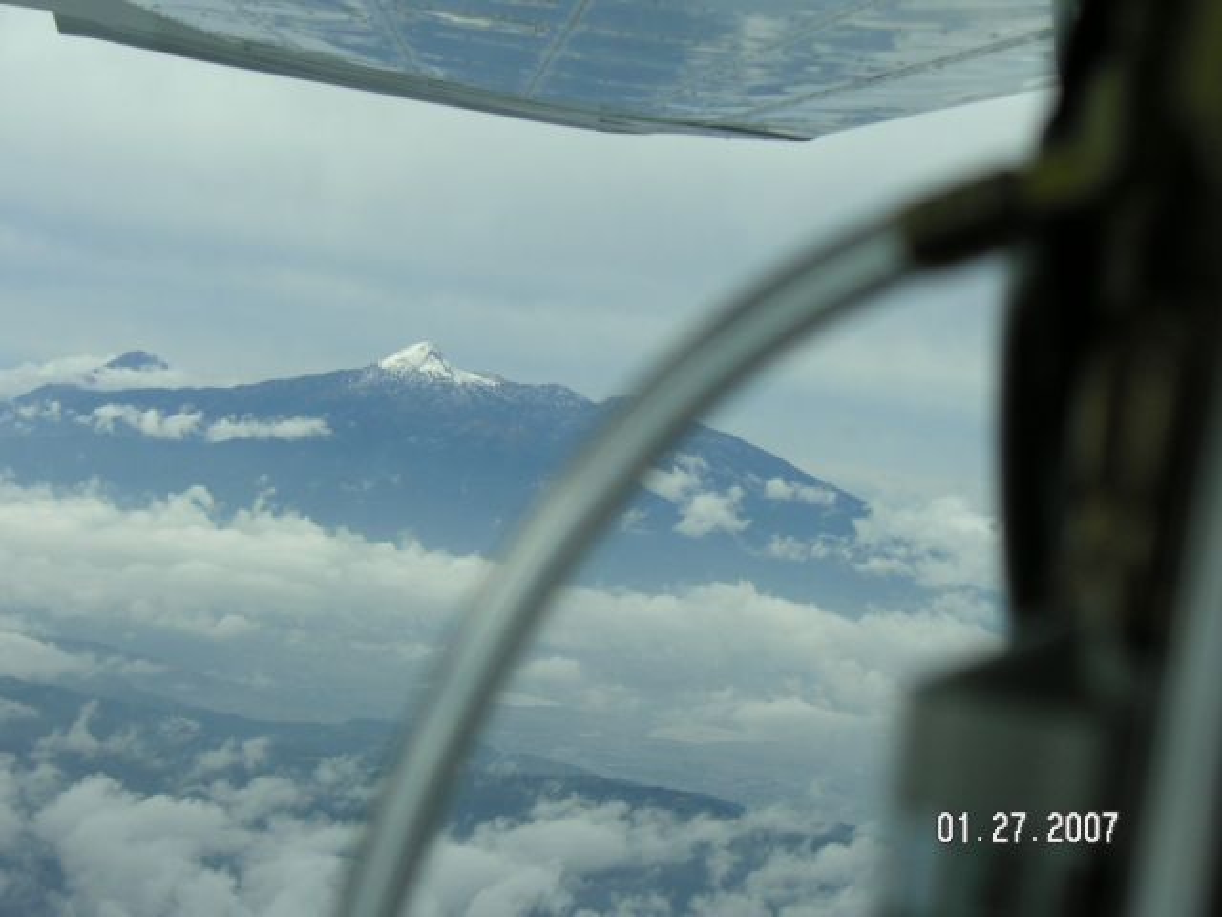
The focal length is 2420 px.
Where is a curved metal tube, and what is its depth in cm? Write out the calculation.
Location: (583, 524)
Edges: (342, 908), (881, 226)
Size in pixels = √((881 − 342)² + (908 − 226)²) = 869 px
Actual size ≈ 18.0 cm
Depth = focal length × actual size ÷ size in pixels = 2420 × 18.0 ÷ 869 = 50.1 cm
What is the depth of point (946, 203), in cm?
48.8
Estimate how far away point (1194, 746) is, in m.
0.431
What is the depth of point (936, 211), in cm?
48.7
